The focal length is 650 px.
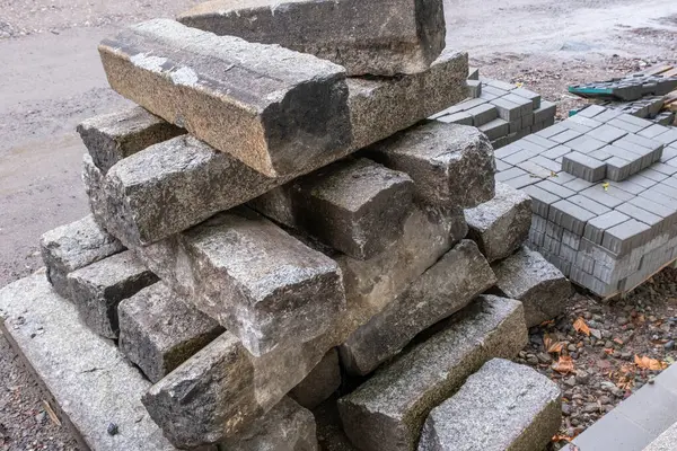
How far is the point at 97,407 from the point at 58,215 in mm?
2899

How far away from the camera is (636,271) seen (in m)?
3.99

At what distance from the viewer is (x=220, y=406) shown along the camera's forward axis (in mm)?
2551

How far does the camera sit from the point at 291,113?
7.81 ft

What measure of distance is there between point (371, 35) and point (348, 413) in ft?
5.78

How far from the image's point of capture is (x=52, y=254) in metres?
3.59

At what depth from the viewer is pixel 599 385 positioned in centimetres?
351

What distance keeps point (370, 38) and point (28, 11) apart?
9.33 metres

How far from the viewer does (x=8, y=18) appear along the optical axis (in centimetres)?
1016

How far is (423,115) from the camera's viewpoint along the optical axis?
3.24m

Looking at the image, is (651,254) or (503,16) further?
(503,16)

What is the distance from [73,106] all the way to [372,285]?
5644 millimetres

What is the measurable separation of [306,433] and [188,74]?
162cm

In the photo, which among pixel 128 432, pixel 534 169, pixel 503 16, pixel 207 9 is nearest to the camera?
pixel 128 432

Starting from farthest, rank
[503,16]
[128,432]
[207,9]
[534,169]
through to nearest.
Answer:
[503,16]
[534,169]
[207,9]
[128,432]

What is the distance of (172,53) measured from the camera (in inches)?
115

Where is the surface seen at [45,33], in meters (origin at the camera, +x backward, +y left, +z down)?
(-9.80, 4.39, -2.89)

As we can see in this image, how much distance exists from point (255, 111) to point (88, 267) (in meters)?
1.52

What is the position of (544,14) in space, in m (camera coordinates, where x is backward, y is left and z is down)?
(-10.91, -3.44, -3.54)

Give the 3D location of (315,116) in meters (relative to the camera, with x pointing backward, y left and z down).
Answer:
(-2.46, 0.09, -0.41)

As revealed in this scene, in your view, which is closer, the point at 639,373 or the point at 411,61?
the point at 411,61

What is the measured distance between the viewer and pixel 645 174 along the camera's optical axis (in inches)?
172
